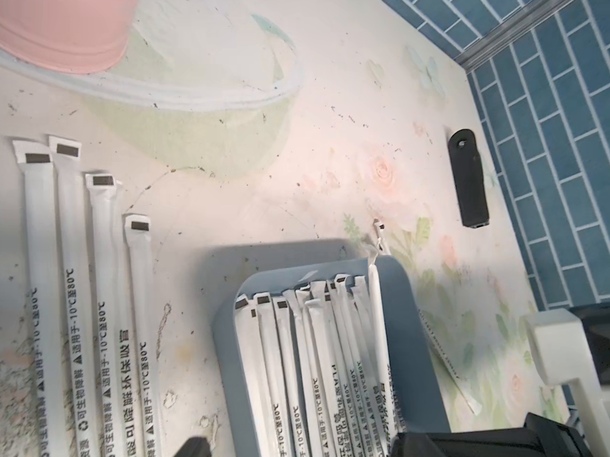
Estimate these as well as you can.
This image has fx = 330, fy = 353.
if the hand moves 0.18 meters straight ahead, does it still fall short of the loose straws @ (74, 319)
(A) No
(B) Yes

(A) No

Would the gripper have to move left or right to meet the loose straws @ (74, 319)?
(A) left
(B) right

(A) left

